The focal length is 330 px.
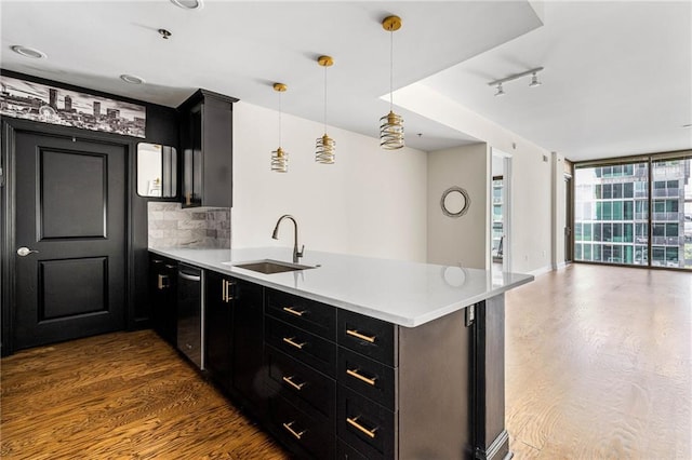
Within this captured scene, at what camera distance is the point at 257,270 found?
2.66 metres

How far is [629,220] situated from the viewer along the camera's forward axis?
8.30 metres

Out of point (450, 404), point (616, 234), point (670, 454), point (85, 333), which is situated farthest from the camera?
point (616, 234)

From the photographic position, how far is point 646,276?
22.8ft

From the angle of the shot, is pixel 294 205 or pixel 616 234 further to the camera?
pixel 616 234

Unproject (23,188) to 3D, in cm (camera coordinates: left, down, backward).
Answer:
(290, -37, -297)

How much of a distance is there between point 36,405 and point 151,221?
198 centimetres

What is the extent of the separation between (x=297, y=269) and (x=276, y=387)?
878 millimetres

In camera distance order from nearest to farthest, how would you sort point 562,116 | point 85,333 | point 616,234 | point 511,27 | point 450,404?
1. point 450,404
2. point 511,27
3. point 85,333
4. point 562,116
5. point 616,234

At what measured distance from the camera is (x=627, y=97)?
4.46 metres

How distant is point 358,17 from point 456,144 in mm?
3860

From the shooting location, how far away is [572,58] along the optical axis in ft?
11.0

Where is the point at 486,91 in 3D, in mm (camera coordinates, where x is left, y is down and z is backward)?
(-1795, -1782, -4242)

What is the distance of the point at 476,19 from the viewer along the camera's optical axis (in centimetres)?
211

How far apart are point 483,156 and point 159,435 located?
5442mm

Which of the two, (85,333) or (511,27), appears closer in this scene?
(511,27)

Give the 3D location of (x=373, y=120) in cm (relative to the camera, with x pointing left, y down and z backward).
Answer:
(-35, -141, -426)

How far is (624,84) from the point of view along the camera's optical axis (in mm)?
4020

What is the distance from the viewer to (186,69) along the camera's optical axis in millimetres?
2828

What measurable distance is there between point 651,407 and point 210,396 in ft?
9.35

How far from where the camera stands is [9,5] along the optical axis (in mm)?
1970

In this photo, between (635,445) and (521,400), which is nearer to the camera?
(635,445)

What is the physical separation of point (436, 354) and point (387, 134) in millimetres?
1398
